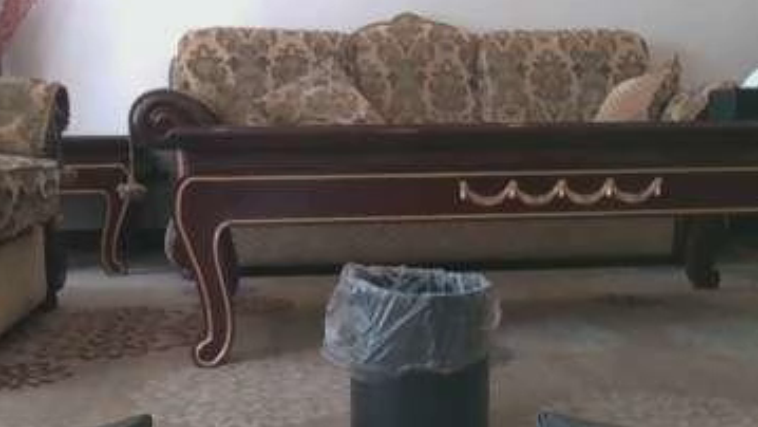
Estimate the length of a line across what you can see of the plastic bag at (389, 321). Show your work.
True size ≈ 25.3 cm
Edges: (327, 319), (495, 327)
Size in pixels = sqrt((495 - 327)^2 + (327 - 319)^2) = 168 px
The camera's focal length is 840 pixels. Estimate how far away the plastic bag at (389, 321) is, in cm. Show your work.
Depth = focal length * true size / size in pixels = 840 * 25.3 / 168 = 126.5 cm
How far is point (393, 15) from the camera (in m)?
3.806
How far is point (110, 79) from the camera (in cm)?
374.7
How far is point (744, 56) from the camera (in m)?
3.898
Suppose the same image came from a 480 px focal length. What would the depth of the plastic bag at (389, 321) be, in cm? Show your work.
Depth = focal length * true size / size in pixels = 480 * 25.3 / 168 = 72.3 cm
